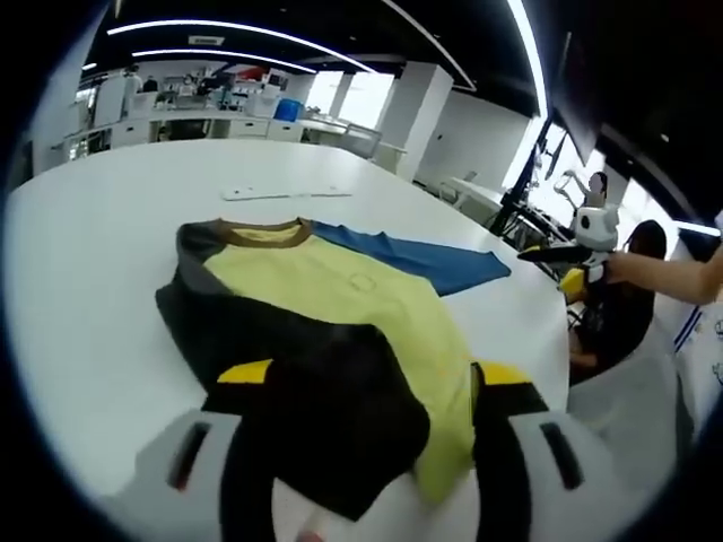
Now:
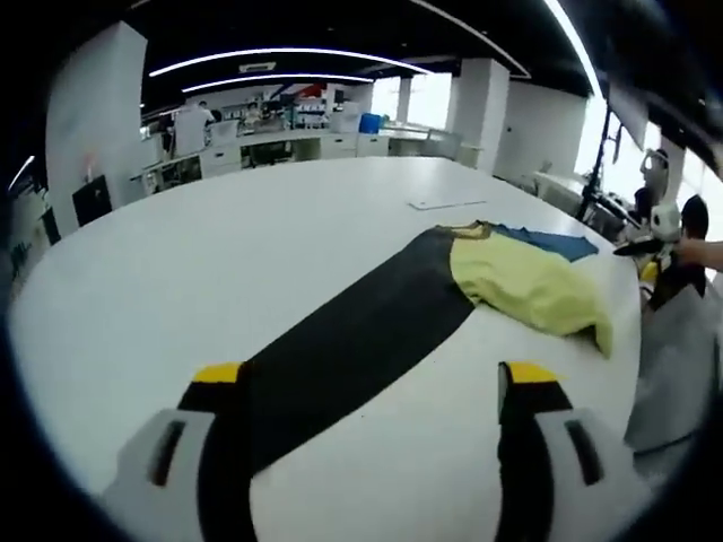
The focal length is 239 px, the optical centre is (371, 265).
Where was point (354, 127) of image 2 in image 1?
[269, 112]
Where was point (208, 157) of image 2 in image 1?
[120, 130]
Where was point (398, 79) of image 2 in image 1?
[340, 74]
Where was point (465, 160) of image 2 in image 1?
[383, 160]
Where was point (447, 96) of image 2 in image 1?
[384, 97]
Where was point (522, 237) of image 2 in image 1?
[370, 248]
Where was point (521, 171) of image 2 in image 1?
[443, 178]
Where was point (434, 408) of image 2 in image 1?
out of view
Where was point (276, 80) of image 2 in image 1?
[221, 57]
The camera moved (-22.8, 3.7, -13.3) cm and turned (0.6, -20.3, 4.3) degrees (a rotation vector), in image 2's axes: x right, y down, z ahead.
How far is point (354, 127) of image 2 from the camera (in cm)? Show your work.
In image 1: (269, 112)
Lens distortion: too large to triangulate
Estimated depth ≈ 231.8 cm
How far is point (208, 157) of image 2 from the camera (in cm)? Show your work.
In image 1: (120, 130)
Lens distortion: too large to triangulate
Estimated depth ≈ 156.4 cm
